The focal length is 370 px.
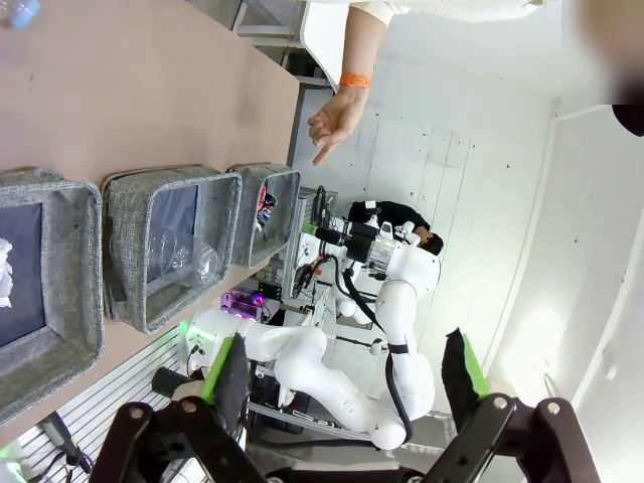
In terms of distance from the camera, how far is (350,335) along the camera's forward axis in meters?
3.837

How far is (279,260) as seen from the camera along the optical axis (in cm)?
223.0

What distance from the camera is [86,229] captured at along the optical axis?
13.84 inches

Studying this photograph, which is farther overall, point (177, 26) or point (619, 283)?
point (619, 283)

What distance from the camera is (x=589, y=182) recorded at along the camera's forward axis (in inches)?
86.42

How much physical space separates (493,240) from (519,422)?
3.651 m

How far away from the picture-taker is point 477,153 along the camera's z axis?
3209 millimetres

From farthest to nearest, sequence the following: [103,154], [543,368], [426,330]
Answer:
[426,330] → [543,368] → [103,154]

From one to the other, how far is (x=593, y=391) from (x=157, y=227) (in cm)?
246.8

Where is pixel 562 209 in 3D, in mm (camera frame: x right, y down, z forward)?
(1996, -307, 2601)

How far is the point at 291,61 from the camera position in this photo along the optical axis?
3116mm

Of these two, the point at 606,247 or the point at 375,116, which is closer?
the point at 606,247

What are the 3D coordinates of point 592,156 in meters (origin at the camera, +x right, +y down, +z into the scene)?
(2.014, -0.677, 2.171)

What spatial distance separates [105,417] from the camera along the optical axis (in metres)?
0.680

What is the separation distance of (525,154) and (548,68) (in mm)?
990

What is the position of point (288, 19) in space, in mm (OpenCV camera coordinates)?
(-300, -1886, 2631)

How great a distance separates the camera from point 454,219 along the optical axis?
3.411 meters

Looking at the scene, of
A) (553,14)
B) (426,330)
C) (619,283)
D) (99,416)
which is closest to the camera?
(99,416)

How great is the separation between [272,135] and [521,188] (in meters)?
3.029

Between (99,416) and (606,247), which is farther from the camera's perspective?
(606,247)

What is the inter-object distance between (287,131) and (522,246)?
10.067 ft

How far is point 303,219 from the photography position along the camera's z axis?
199.6 cm

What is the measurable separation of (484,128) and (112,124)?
3.401m
